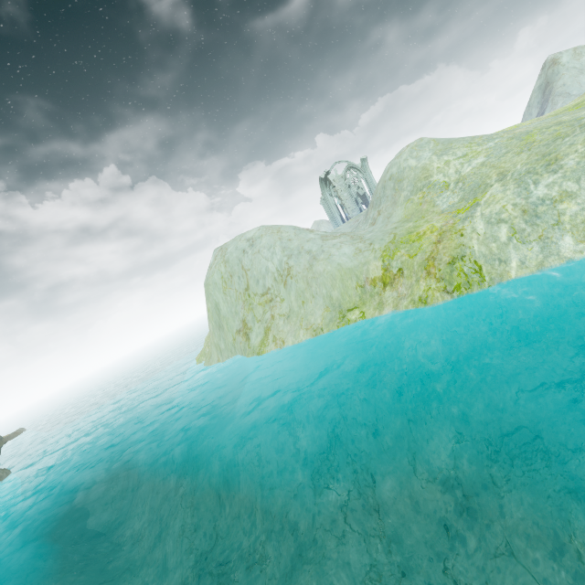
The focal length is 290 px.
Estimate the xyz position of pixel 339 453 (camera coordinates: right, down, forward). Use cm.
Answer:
(189, 646, 1172)

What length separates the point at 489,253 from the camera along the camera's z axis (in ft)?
37.9

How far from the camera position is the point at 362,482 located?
424 inches

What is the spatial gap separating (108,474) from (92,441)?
6472 millimetres

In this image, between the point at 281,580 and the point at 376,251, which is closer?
the point at 281,580

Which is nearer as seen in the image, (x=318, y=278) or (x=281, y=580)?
(x=281, y=580)

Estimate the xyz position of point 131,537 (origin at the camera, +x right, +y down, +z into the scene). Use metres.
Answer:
(-9.97, 15.11, 18.08)

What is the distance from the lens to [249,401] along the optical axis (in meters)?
16.8

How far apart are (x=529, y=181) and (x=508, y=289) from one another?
462 centimetres

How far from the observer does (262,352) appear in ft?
61.3

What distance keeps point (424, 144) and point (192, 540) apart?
26.5m

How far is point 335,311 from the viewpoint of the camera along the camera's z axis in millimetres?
16438

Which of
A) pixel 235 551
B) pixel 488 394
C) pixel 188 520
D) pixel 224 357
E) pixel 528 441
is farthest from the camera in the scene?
pixel 224 357

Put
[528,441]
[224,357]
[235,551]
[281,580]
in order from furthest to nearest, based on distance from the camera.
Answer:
[224,357]
[235,551]
[281,580]
[528,441]

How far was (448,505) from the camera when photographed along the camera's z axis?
29.6 ft

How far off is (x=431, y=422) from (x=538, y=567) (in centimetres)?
402

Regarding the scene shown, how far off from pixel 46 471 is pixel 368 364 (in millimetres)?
32634

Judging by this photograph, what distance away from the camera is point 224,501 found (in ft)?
47.9

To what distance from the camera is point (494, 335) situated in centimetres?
1040

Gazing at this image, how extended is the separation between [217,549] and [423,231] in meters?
18.0

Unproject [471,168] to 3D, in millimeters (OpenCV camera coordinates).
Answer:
(9360, -6487, 15320)

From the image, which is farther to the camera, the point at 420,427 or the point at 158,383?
the point at 158,383

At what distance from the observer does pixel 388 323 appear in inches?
541
